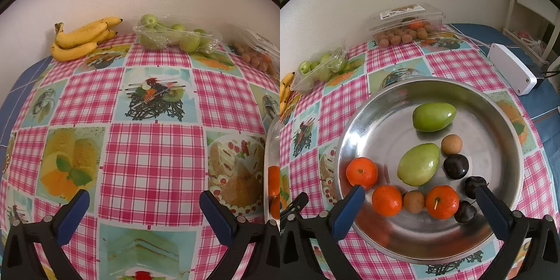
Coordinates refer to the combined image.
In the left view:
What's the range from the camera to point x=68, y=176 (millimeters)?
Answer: 153 millimeters
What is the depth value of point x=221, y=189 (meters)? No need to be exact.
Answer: 0.12 meters
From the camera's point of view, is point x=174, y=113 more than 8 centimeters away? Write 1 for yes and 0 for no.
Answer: 1
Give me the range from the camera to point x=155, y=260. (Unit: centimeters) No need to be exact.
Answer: 10 centimeters
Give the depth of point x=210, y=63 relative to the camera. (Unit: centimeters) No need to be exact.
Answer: 20 centimeters
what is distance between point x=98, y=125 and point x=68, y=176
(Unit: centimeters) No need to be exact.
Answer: 8 centimeters
